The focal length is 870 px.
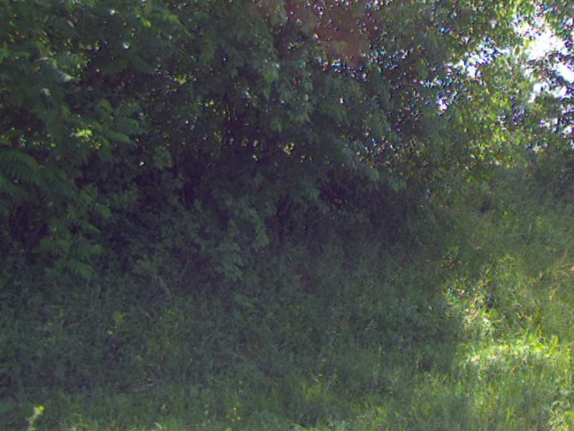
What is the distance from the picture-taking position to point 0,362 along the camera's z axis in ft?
22.8

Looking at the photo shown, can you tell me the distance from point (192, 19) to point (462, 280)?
4676 millimetres

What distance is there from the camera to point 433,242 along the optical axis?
11.7 m

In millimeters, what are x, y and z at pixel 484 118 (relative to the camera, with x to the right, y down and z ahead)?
(2773, -1316, 12371)

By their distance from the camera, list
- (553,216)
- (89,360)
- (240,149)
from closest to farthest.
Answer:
(89,360), (240,149), (553,216)

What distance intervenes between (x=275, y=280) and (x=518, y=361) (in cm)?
265

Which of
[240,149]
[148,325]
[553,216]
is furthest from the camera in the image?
[553,216]

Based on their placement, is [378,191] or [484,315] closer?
[484,315]

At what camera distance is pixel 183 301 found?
8375 millimetres

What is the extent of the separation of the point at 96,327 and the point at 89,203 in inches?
42.7

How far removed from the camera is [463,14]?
9.67m

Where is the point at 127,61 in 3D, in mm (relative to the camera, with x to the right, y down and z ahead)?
(-1399, -1291, 7567)

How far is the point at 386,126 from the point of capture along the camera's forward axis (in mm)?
9551

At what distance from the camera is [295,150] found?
10.1 metres

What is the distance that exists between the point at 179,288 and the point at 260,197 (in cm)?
122

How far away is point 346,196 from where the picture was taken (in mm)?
11641

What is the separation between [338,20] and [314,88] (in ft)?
2.40

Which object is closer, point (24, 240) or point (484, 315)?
point (24, 240)

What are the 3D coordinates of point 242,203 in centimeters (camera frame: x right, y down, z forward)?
(-45, -11, 872)

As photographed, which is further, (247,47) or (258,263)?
(258,263)

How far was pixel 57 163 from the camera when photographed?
8.49 m

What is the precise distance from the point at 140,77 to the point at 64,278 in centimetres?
205

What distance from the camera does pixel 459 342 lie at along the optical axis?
364 inches
